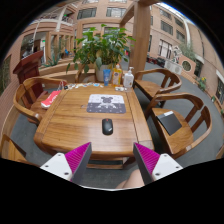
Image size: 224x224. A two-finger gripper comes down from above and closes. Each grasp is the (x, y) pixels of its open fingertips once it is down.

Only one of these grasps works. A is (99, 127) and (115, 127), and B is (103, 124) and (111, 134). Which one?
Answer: A

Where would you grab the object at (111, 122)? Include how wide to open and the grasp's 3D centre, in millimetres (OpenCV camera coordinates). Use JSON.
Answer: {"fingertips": [[100, 127], [114, 126]], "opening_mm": 76, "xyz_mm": [-25, 81, 453]}

